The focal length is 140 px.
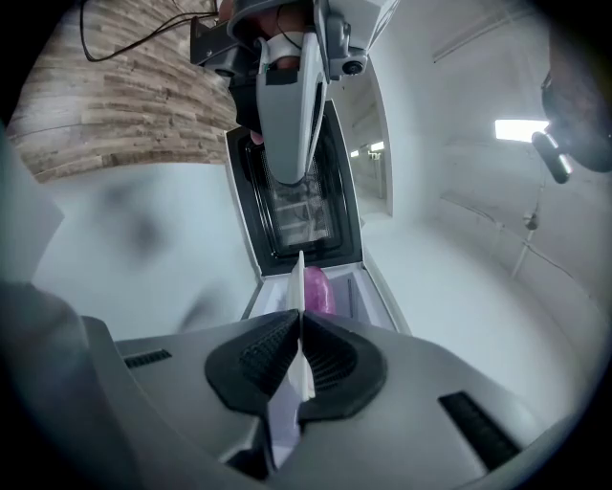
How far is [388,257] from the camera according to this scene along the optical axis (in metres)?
1.694

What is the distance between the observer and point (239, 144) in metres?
0.266

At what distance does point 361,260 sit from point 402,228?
2.509m

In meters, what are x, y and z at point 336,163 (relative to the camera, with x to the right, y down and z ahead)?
(0.065, -0.150, 0.260)

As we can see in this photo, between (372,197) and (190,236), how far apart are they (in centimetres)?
433.7

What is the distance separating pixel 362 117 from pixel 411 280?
4.821 metres

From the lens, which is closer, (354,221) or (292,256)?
(354,221)

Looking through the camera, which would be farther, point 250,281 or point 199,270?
point 250,281

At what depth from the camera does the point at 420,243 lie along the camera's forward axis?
68.29 inches

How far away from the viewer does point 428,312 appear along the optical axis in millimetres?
922

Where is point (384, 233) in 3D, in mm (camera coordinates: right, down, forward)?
(1383, -117, 2253)

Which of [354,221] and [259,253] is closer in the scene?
[354,221]

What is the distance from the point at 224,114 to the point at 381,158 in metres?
3.776

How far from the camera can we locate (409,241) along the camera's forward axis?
72.70 inches

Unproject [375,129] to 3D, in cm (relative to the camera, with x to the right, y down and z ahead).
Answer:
(205.3, -313.2, 327.0)

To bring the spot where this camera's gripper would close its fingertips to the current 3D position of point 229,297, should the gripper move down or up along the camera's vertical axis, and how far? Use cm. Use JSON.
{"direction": "down", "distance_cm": 5.0}

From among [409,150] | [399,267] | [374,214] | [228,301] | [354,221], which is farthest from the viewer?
[374,214]

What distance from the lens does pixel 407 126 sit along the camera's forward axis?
156.7 centimetres

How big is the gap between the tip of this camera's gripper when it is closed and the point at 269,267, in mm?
235

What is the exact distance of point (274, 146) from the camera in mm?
84

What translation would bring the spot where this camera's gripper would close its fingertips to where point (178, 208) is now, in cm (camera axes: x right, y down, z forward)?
(-16.3, -9.6, 5.2)

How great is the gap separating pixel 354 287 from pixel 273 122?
0.298 metres

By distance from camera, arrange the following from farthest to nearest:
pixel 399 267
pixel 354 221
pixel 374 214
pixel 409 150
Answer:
pixel 374 214 > pixel 409 150 > pixel 399 267 > pixel 354 221

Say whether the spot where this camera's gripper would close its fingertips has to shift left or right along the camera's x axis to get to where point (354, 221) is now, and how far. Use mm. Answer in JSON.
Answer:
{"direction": "right", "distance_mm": 110}

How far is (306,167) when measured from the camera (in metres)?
0.106

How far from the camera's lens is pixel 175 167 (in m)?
0.153

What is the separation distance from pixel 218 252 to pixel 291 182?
19.9cm
